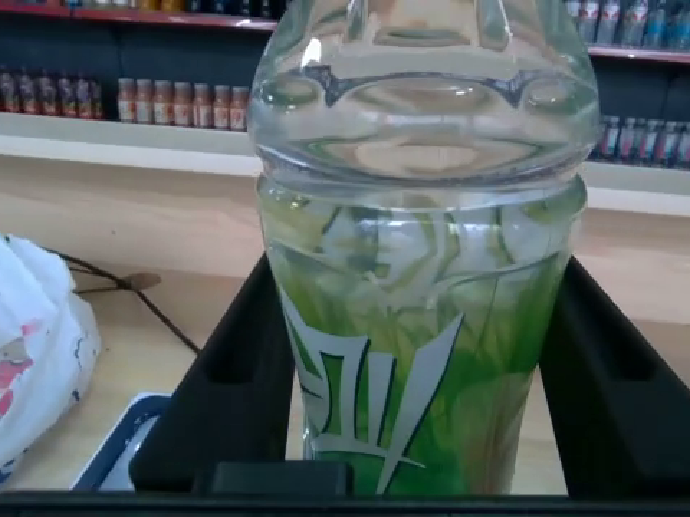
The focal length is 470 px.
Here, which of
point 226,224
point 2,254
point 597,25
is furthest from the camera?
point 597,25

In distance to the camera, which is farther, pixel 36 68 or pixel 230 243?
pixel 36 68

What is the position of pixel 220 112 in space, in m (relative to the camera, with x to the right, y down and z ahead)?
(-0.509, -0.601, 1.952)

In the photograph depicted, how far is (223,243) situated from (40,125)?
23.6 centimetres

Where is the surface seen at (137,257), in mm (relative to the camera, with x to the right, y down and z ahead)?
(-267, -1, 620)

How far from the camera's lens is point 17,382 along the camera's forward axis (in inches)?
12.89

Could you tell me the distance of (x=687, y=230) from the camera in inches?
18.74

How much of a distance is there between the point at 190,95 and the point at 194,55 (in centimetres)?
23.3

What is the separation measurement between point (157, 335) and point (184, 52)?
6.180ft

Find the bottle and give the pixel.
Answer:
(424,287)

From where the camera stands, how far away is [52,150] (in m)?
0.48

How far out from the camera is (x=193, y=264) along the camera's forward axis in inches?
24.05

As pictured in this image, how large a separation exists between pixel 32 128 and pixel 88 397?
0.32 metres

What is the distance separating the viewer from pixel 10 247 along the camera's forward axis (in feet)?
1.41

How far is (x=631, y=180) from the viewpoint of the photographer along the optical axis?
0.44 meters

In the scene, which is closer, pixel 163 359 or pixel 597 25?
pixel 163 359

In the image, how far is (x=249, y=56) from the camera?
6.615 ft

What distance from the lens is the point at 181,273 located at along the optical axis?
0.61 metres
